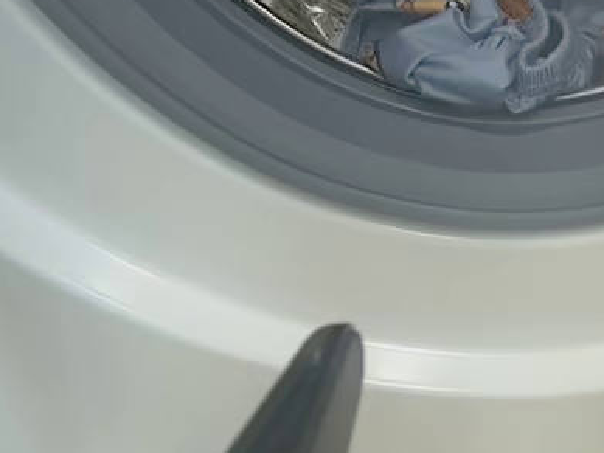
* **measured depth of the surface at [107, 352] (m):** 0.30
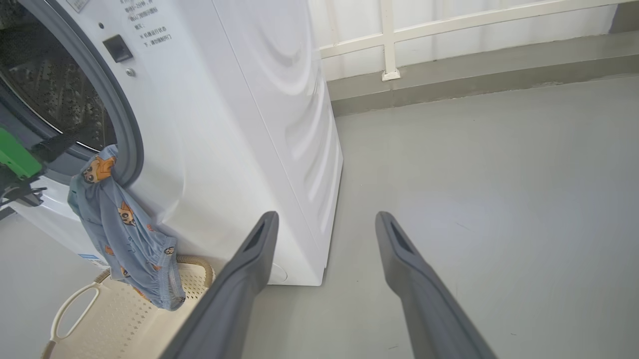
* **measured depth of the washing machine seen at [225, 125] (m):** 0.23
